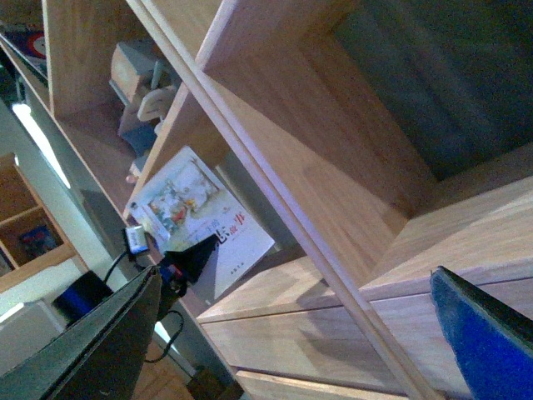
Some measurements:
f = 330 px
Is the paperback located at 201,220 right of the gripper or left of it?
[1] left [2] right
[1] left
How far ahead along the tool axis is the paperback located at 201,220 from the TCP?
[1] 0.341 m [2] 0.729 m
[1] 0.341 m
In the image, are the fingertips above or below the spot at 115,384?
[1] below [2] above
[2] above
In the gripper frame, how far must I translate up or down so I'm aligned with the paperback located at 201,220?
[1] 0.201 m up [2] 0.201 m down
[2] 0.201 m down
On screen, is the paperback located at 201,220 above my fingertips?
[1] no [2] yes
[2] yes
